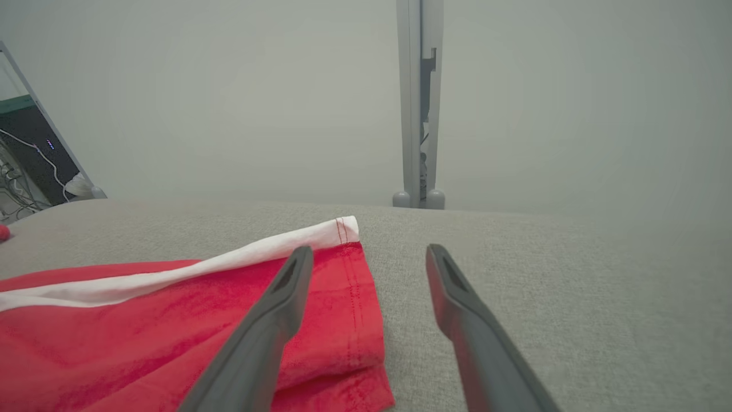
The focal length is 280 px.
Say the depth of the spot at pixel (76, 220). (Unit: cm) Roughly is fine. 39 cm
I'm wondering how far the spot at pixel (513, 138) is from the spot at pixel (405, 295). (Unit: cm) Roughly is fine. 44 cm
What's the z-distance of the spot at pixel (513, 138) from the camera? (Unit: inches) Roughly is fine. 20 in
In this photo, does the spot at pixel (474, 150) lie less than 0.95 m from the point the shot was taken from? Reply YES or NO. YES
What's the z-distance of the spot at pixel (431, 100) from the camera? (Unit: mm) 512 mm
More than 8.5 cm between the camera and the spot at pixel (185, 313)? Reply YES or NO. YES
